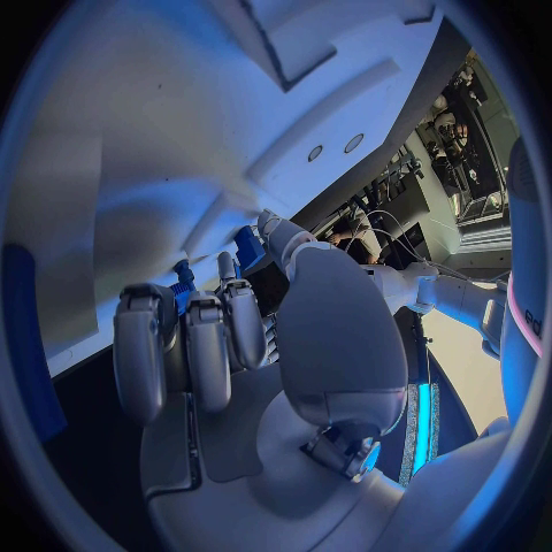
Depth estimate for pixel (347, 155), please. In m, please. 0.132 m.
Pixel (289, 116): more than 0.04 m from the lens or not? Yes.
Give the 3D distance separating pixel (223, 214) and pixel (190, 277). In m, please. 0.055 m.
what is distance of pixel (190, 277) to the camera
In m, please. 0.121 m.
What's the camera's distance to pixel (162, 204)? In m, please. 0.060 m.
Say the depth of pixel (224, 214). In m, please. 0.098 m.
